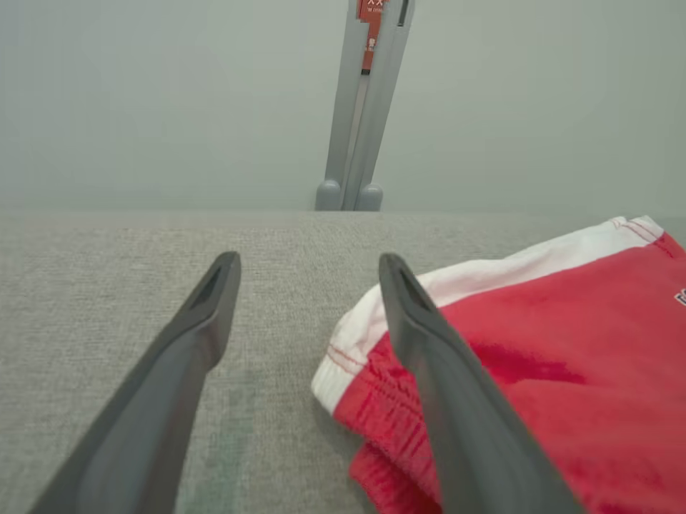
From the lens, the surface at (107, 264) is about 6.7 inches away.
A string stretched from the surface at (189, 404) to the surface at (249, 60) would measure 18.1 inches.
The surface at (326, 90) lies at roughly 18.5 inches from the camera.
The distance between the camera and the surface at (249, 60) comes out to 16.6 inches.
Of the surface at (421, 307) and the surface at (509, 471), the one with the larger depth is the surface at (421, 307).
